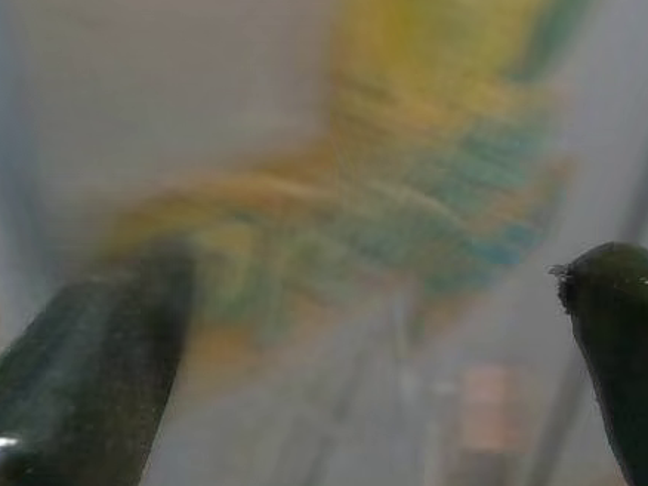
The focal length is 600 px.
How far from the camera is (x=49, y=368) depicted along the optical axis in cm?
6.1

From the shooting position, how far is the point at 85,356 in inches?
2.54

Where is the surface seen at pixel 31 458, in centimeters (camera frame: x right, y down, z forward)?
(-2.8, 2.0, 5.7)

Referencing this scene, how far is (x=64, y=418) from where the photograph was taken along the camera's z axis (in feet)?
0.20

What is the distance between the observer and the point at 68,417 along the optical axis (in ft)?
0.20

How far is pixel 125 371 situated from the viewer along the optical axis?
0.07 m

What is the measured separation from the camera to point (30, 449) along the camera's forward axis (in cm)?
5.7

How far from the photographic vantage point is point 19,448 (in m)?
0.06

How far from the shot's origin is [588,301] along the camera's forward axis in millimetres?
93

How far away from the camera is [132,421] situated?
0.246 ft
